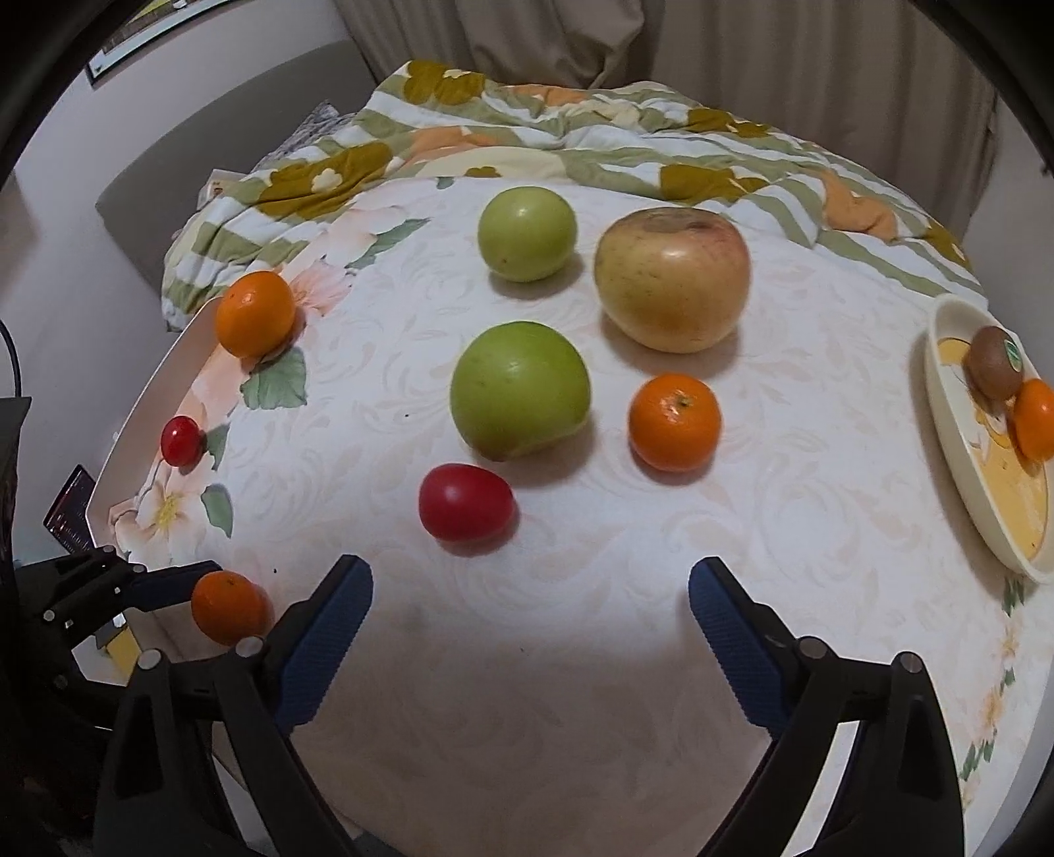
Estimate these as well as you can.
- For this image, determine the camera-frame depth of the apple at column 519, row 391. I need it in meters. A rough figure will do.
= 0.13
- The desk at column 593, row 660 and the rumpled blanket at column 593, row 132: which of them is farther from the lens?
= rumpled blanket
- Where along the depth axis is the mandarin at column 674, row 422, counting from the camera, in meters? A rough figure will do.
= 0.14
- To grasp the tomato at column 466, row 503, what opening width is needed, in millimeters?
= 37
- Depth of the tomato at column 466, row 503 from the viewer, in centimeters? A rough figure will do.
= 14
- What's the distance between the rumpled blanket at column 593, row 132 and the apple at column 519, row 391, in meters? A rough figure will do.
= 0.82
